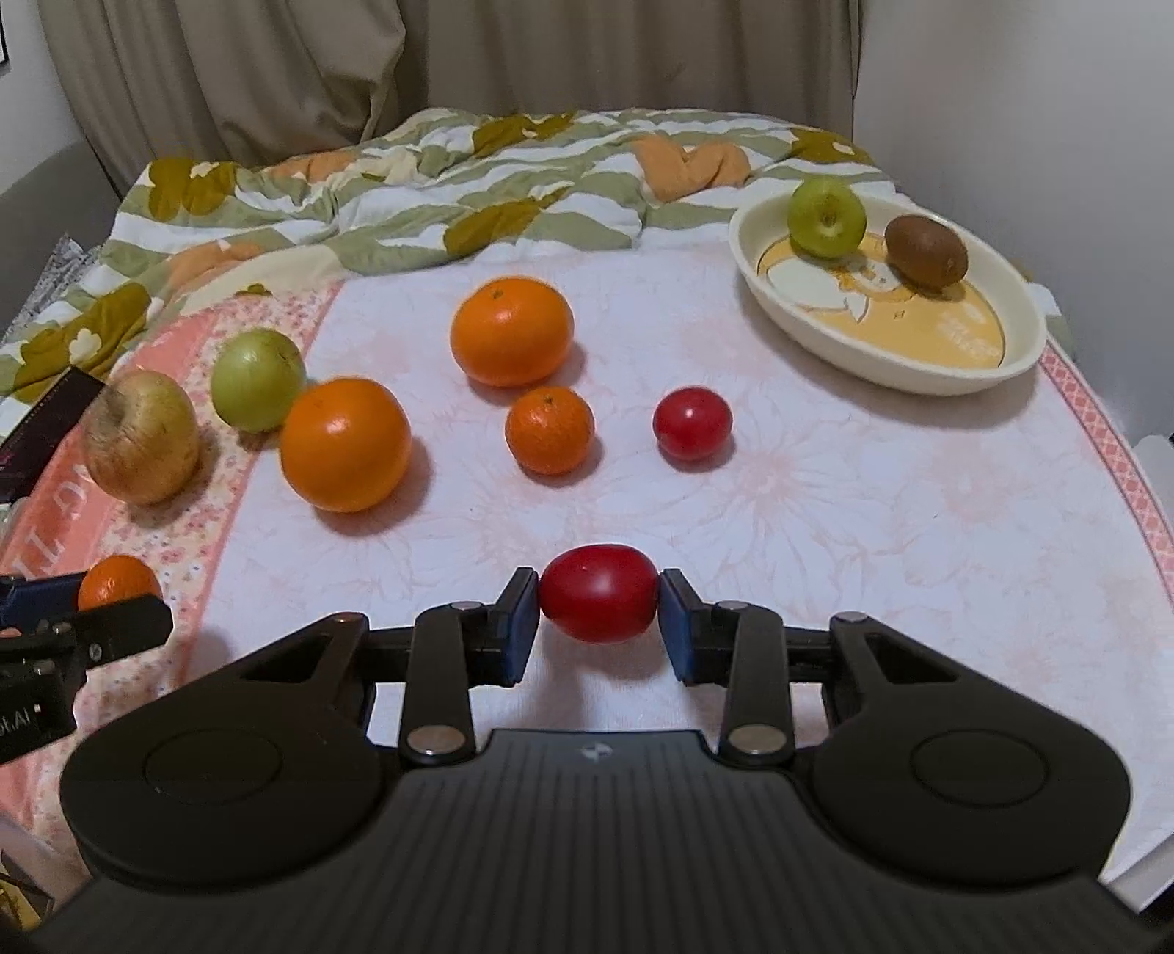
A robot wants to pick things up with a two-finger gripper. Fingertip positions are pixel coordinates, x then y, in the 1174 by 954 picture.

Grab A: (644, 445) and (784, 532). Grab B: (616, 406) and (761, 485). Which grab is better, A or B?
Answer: B

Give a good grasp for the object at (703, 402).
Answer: [[628, 401], [758, 477]]

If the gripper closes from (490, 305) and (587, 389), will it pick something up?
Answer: Yes

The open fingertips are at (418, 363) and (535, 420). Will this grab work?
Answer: No

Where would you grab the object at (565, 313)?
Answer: [[434, 371], [597, 335]]

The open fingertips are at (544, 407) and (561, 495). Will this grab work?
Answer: Yes

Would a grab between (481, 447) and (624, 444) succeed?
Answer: Yes

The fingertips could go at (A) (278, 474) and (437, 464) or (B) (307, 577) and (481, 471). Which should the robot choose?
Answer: A

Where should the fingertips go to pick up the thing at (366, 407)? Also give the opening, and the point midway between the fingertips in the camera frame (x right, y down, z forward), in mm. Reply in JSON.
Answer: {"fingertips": [[278, 512], [431, 413]], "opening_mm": 80, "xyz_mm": [-101, 4, 217]}

